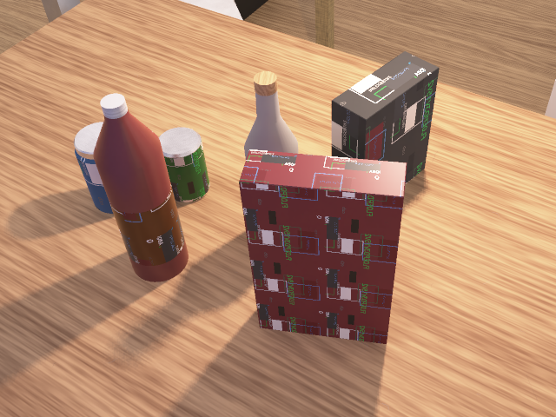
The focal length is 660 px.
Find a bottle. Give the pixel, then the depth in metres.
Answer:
(140, 193), 0.866 metres

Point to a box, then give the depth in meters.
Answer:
(323,241), 0.770 meters

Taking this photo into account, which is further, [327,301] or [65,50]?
[65,50]

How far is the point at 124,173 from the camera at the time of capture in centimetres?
83.6

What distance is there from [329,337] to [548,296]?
325mm

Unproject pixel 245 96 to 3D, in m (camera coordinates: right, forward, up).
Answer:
(-0.065, 1.307, 0.222)

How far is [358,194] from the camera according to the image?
2.301ft

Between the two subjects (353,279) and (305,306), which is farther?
(305,306)

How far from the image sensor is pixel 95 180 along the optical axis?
1.05 meters

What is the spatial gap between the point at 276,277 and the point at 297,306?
64 millimetres

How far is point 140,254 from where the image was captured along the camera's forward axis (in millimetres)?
959

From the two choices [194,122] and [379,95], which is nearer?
[379,95]

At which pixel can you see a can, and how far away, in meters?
(185, 163), 1.048 meters

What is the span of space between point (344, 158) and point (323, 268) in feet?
0.48

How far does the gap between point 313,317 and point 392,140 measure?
30.1cm

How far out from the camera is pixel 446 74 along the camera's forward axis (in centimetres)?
250.4

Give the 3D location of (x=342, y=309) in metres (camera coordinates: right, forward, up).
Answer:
(0.085, 0.865, -0.134)

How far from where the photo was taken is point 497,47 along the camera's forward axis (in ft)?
8.55

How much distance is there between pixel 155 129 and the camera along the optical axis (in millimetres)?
1254

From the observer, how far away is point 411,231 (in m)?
1.04
